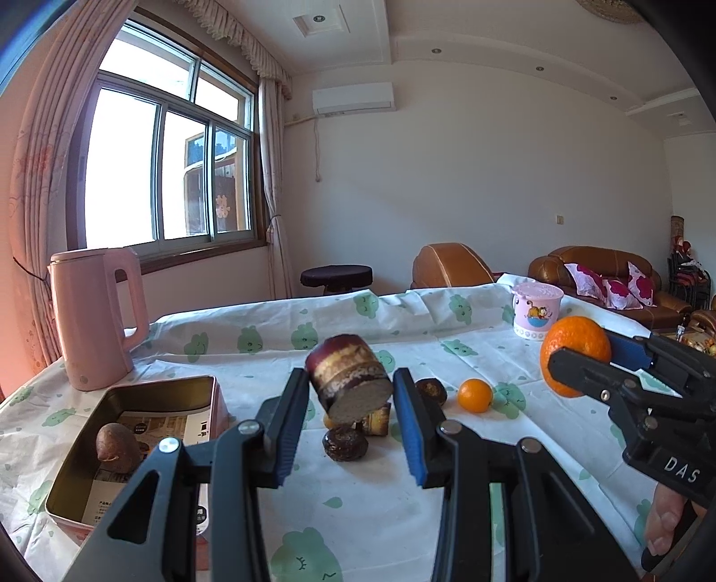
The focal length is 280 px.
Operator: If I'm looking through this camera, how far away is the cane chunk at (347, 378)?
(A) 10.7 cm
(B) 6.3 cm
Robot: (A) 10.7 cm
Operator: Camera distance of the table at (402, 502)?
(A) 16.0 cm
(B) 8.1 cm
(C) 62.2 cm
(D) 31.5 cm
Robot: (A) 16.0 cm
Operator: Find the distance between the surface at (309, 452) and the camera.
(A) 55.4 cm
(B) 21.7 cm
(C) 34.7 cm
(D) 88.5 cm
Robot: (B) 21.7 cm
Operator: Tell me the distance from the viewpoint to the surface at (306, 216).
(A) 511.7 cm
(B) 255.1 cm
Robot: (B) 255.1 cm
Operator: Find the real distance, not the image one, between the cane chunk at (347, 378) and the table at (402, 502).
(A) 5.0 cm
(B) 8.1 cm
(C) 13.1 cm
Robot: (C) 13.1 cm
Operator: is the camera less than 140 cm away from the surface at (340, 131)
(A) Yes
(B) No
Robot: (B) No
